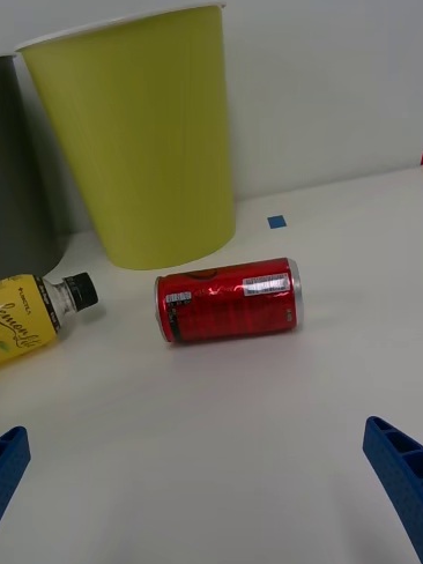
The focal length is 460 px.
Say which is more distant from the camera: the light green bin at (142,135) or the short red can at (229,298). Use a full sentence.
Of the light green bin at (142,135) and the short red can at (229,298), the one sitting further away is the light green bin.

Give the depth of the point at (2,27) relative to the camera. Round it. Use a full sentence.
Seen from the camera, the point at (2,27) lies at a depth of 52 cm.

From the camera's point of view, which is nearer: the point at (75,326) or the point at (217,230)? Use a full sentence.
In this photo, of the point at (75,326) and the point at (217,230), the one closer to the camera is the point at (75,326).

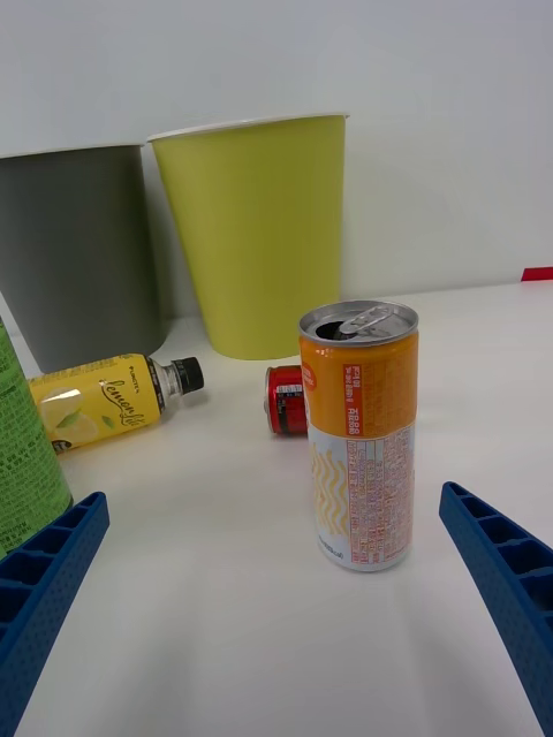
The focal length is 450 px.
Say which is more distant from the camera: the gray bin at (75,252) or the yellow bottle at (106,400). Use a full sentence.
Of the gray bin at (75,252) and the yellow bottle at (106,400), the one sitting further away is the gray bin.

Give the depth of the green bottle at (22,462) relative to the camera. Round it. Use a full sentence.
Seen from the camera, the green bottle at (22,462) lies at a depth of 24 cm.

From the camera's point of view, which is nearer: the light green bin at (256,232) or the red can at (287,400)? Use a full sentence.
In this photo, of the light green bin at (256,232) and the red can at (287,400), the one closer to the camera is the red can.

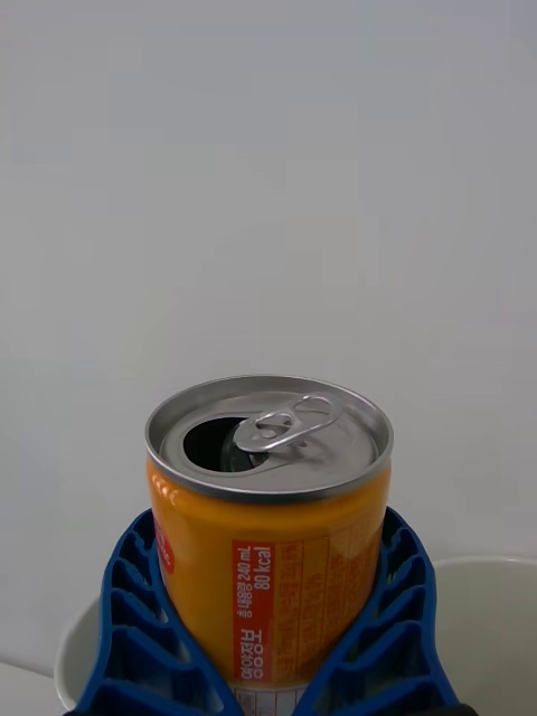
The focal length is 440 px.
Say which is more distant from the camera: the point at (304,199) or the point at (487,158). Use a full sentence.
Of the point at (304,199) and the point at (487,158), the one sitting further away is the point at (304,199).

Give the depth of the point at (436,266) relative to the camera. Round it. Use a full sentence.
Seen from the camera, the point at (436,266) lies at a depth of 31 cm.

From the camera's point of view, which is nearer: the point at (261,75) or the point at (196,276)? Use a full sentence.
In this photo, of the point at (261,75) and the point at (196,276), the one closer to the camera is the point at (261,75).

